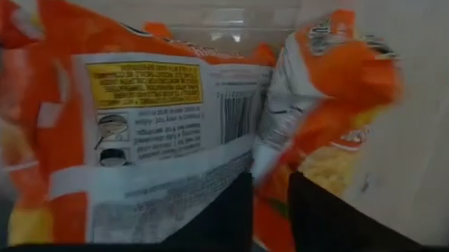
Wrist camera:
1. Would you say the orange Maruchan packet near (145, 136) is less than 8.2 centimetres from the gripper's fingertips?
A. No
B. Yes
B. Yes
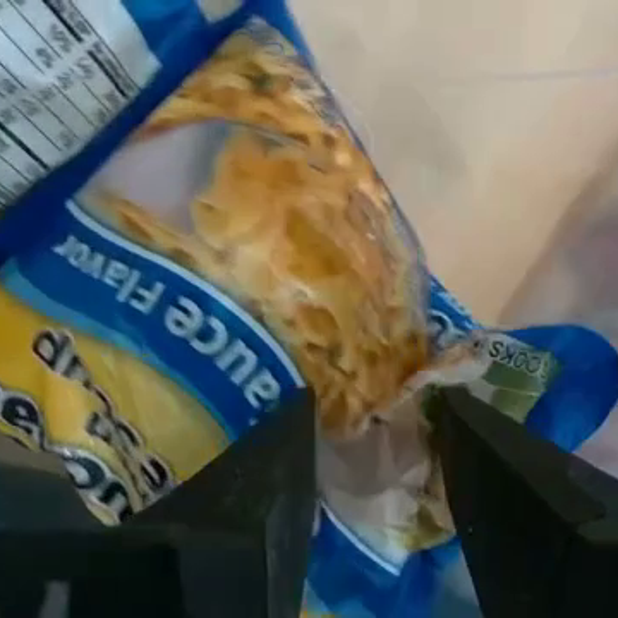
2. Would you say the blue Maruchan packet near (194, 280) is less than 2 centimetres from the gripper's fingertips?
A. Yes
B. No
B. No
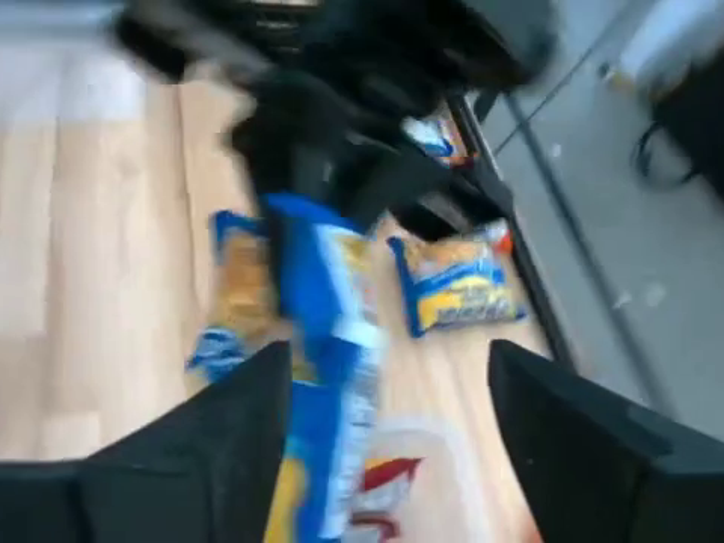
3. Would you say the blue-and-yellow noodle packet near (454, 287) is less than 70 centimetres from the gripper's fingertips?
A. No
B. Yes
B. Yes
